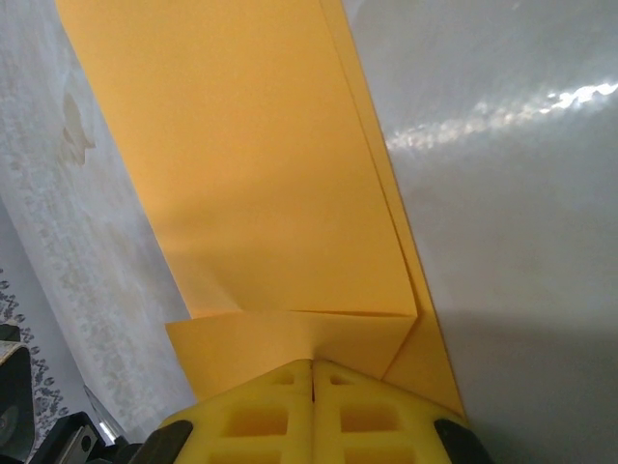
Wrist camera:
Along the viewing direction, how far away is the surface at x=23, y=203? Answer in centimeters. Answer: 39.3 cm
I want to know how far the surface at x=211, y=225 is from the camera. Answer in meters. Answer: 0.106 m
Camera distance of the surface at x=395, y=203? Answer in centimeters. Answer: 6.0 cm
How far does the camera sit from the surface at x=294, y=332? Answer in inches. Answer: 3.7 in
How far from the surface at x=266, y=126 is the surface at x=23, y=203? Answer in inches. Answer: 17.0 in
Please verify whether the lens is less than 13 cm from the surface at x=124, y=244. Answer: no
